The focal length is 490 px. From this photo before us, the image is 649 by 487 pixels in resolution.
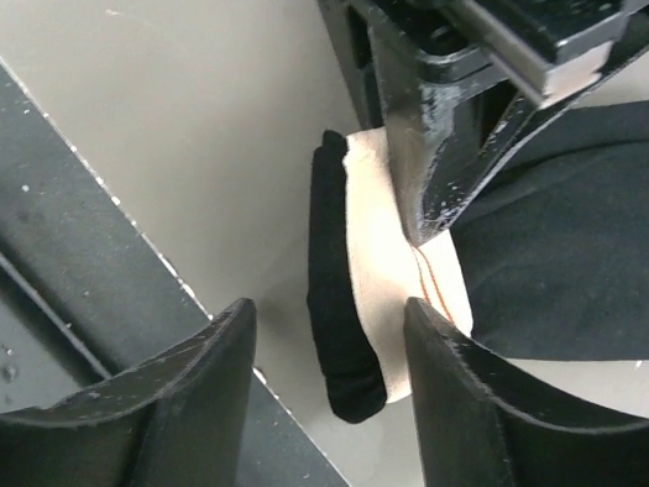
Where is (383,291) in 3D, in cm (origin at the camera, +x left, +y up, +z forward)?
(-1.7, -1.4, 14.0)

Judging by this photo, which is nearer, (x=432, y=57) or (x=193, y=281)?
(x=432, y=57)

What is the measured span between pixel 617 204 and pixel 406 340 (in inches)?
3.64

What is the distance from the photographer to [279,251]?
0.523 feet

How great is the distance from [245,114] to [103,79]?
0.042 meters

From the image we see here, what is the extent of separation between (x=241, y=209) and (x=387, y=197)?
0.049 m

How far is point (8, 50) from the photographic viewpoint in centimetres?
13.7

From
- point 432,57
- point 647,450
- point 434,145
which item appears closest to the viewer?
point 647,450

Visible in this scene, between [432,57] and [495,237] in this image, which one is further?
[495,237]

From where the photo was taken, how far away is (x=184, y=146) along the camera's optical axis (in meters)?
0.150

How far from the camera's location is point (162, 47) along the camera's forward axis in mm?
147

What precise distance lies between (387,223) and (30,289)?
0.112m

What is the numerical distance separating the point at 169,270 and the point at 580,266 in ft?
0.446

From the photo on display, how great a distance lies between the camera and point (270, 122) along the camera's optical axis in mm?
156

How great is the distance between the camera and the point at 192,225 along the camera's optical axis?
15.2cm

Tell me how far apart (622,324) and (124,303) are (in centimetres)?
16.8

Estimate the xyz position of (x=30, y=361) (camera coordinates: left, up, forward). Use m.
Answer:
(0.086, -0.034, 0.143)

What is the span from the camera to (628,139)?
165 mm

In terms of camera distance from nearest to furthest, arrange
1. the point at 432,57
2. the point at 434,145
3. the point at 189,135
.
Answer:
the point at 432,57
the point at 434,145
the point at 189,135

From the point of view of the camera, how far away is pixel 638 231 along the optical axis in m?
0.165

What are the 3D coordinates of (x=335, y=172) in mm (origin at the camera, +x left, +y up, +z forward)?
(-3, 21, 142)

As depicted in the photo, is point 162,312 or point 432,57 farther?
point 162,312

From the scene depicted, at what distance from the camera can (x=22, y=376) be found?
0.143m
